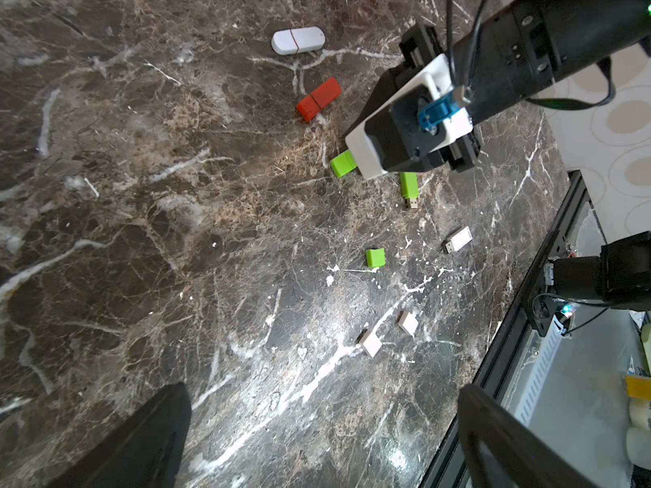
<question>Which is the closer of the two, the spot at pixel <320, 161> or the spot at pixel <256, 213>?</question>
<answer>the spot at pixel <256, 213></answer>
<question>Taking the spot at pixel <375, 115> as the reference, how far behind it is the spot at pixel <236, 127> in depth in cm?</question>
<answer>~7.4 cm</answer>
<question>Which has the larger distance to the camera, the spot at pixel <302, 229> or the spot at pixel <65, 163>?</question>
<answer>the spot at pixel <302, 229></answer>
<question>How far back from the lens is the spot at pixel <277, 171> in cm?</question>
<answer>~23.9 cm</answer>
